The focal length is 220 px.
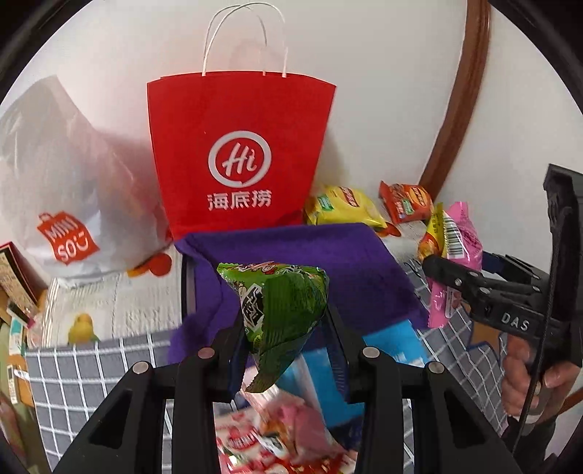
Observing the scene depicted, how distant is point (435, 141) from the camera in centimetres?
51.1

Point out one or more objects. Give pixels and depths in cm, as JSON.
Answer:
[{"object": "purple box", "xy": [292, 248], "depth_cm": 38.7}, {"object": "red bag", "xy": [236, 146], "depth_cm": 26.0}, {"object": "green packet", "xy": [280, 310], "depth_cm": 8.5}]

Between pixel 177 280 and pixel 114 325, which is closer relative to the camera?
pixel 114 325

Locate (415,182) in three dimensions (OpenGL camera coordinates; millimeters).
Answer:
(413, 226, -614)

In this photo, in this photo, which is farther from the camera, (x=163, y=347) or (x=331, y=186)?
(x=331, y=186)

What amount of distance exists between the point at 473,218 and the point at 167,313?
76.5 centimetres

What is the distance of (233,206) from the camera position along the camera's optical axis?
32.9 cm

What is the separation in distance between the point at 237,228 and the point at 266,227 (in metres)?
0.049

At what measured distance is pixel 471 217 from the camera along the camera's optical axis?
0.489 metres

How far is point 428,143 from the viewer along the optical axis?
510 millimetres

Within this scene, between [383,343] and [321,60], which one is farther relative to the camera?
[321,60]

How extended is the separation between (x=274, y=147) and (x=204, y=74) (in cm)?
13.6

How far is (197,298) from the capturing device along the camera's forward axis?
0.290m

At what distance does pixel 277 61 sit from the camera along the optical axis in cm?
28.8

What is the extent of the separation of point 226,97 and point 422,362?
39.2cm

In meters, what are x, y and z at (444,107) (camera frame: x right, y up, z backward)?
(0.449, 0.414, -0.418)

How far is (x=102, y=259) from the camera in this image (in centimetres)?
24.8

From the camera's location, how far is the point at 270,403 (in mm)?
176
